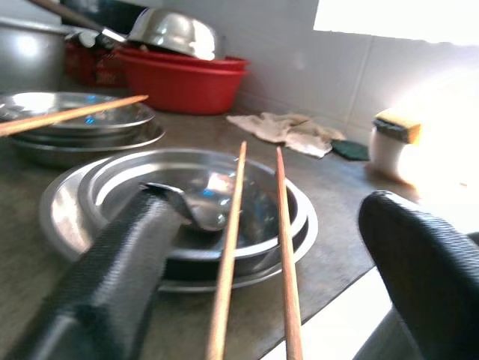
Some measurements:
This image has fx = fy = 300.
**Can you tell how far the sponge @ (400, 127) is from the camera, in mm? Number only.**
392

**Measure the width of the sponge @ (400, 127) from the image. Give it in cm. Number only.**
3.2

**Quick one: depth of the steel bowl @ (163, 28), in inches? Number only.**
23.1

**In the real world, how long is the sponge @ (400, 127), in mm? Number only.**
64

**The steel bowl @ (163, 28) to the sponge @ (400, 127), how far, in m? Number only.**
0.462

